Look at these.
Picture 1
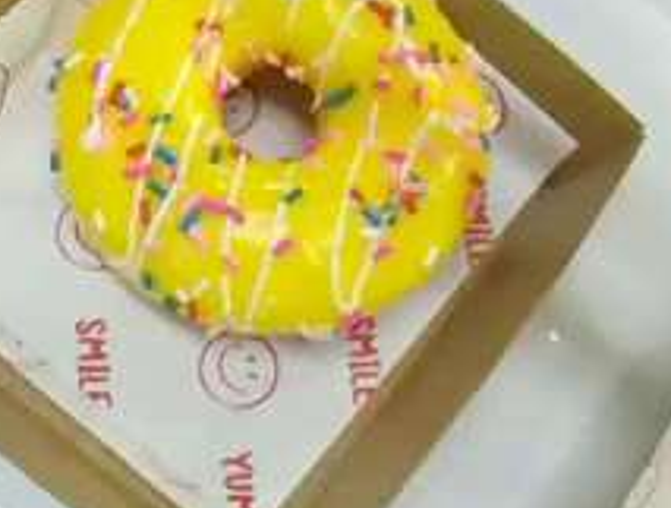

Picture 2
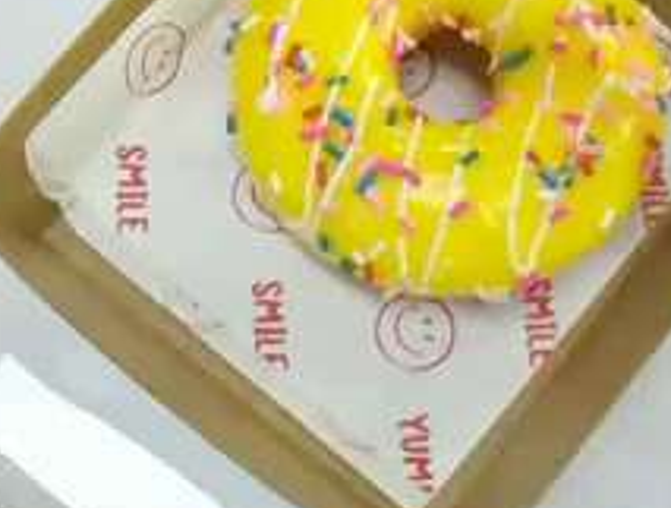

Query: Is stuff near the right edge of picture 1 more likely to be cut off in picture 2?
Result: Yes
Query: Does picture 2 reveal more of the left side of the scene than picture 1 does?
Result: Yes
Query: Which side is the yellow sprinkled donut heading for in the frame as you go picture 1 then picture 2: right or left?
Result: Right
